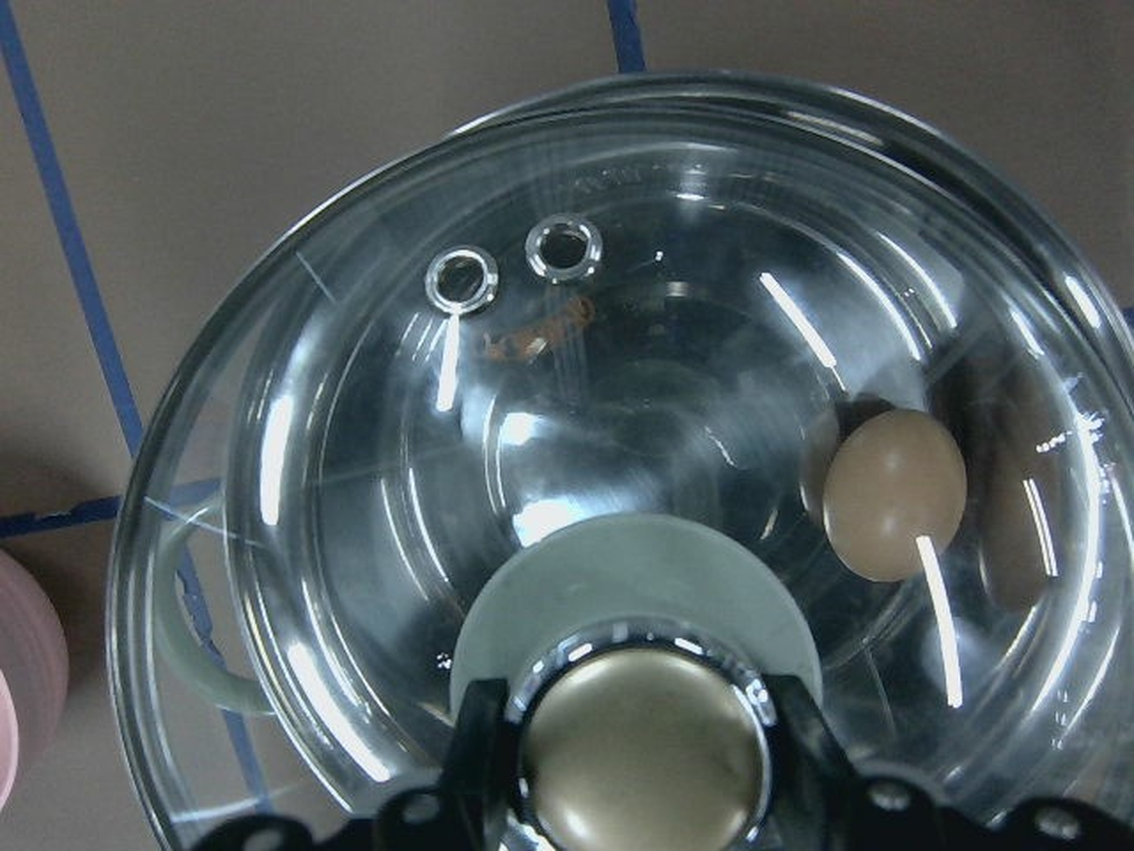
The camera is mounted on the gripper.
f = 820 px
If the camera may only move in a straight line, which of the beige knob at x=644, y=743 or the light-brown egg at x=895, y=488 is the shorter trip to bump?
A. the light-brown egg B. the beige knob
B
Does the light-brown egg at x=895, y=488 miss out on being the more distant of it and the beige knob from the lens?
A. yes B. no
B
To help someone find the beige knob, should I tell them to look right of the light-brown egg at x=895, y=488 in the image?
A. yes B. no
B
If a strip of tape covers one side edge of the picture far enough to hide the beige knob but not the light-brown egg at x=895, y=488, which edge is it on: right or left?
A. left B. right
A
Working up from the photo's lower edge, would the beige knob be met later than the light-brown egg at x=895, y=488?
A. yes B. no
B
